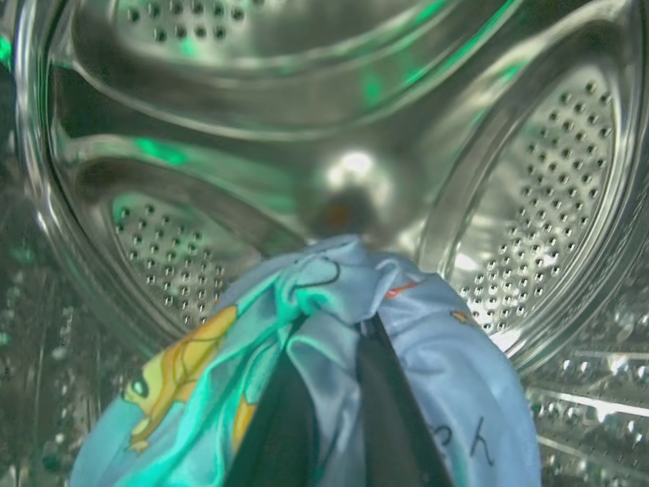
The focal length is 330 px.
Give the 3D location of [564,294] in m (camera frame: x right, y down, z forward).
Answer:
(0.234, 0.050, 0.309)

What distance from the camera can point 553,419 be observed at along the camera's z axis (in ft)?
0.937

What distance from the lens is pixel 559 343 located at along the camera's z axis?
31.2 cm

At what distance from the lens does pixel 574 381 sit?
29.0cm

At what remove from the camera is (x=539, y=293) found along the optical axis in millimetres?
312

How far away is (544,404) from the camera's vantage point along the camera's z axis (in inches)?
11.81

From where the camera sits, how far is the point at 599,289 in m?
0.294

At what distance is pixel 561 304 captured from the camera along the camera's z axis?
311 millimetres

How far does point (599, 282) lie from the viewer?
293 millimetres

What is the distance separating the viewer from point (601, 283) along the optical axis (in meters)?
0.292
